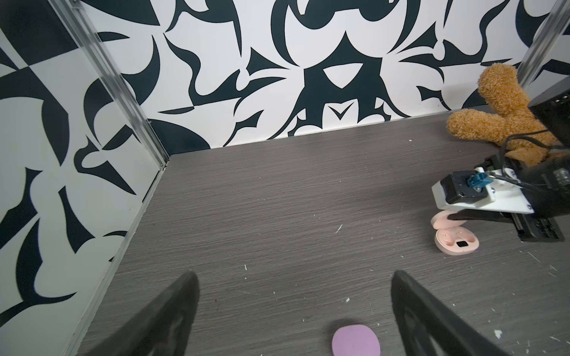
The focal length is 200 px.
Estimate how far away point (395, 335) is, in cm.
27.3
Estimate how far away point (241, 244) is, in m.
0.391
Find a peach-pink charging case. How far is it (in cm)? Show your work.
Position in the image: (456, 240)
Endpoints: (436, 245), (462, 227)
Size in the image = √((462 - 436)² + (245 - 227)²) = 32 px
True size ≈ 5.3 cm
Depth = focal length · true size / size in the image = 200 · 5.3 / 32 = 33.1 cm
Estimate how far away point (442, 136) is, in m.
0.582
